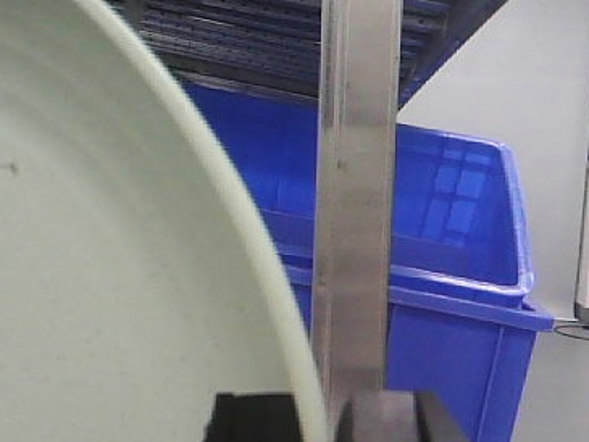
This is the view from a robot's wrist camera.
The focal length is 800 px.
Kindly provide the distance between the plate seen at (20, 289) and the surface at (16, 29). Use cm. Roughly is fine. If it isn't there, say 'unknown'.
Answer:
5 cm.
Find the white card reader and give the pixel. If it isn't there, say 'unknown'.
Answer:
unknown
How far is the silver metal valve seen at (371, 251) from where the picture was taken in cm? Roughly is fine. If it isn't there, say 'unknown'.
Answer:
unknown
